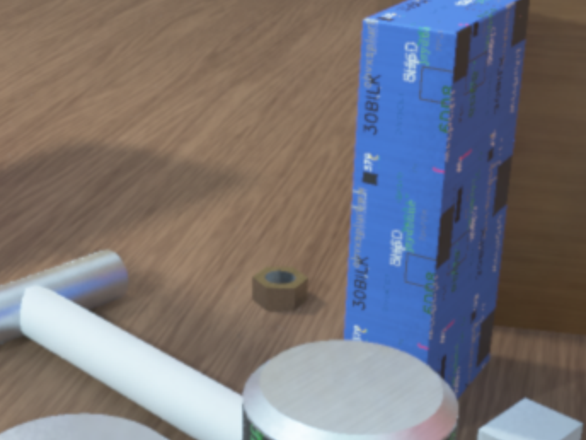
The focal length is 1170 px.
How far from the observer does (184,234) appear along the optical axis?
70.4cm

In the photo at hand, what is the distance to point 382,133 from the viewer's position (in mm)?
464

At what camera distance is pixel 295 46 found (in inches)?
44.54

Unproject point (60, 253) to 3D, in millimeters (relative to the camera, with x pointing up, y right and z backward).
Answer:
(-19, -134, -673)

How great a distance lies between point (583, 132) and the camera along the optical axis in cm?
56.5

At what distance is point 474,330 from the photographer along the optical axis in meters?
0.541

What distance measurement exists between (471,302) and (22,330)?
8.47 inches

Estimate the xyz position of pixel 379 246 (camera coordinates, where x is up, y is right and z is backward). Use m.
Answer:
(-0.011, 0.035, -0.481)

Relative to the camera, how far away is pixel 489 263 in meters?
0.540

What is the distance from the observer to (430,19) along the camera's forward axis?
1.488ft

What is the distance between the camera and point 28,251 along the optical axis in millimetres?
673

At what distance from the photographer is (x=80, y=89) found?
3.200 ft

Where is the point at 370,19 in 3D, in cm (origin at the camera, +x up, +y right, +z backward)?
(7.7, 3.0, -45.1)
